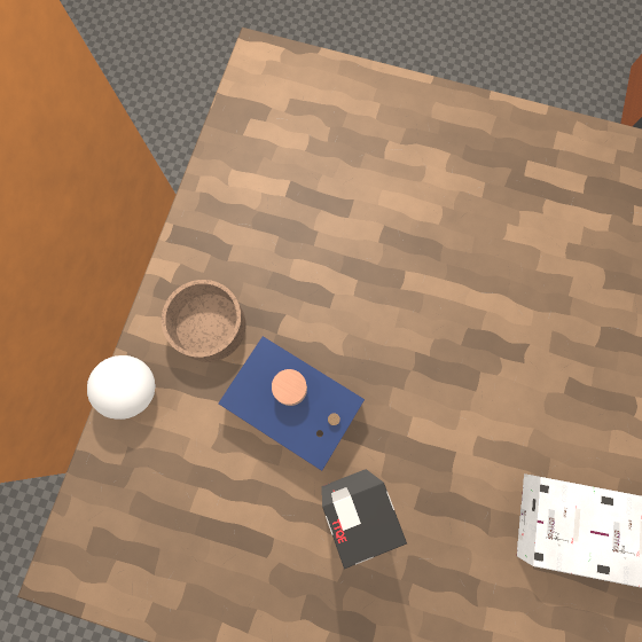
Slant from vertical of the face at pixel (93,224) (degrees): 0
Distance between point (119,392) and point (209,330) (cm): 12.0
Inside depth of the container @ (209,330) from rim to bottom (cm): 3.9
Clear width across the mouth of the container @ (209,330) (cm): 7.6
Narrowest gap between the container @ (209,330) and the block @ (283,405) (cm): 2.4
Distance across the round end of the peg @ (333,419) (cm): 1.2
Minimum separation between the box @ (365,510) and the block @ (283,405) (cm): 1.7
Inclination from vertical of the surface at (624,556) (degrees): 90
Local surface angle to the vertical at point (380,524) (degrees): 90
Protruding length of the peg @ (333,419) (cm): 0.8
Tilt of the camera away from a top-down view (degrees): 13
